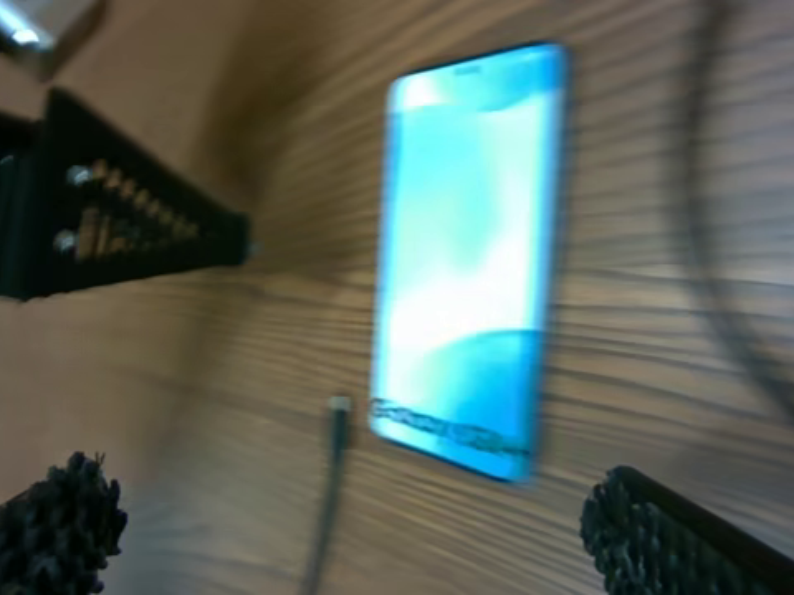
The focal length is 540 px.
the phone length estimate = 155 mm.
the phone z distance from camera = 201 mm.
